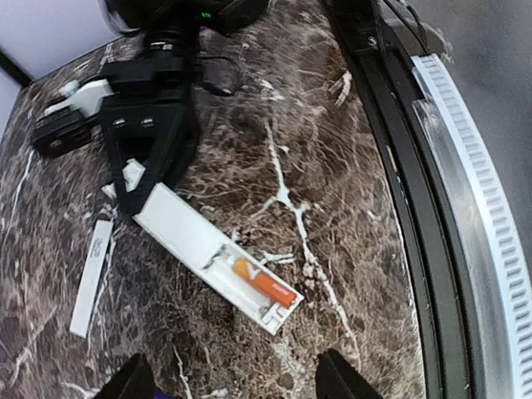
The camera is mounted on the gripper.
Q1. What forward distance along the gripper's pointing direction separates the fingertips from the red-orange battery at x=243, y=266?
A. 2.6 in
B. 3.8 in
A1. B

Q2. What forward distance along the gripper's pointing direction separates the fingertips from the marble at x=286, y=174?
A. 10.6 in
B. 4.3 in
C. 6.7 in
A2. A

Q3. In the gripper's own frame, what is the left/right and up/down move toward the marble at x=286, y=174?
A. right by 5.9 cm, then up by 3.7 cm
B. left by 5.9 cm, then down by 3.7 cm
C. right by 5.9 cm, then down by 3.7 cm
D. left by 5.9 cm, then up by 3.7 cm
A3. C

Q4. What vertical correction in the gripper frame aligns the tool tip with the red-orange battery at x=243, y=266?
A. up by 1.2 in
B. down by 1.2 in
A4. B

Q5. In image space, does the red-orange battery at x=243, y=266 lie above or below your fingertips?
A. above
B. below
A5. A

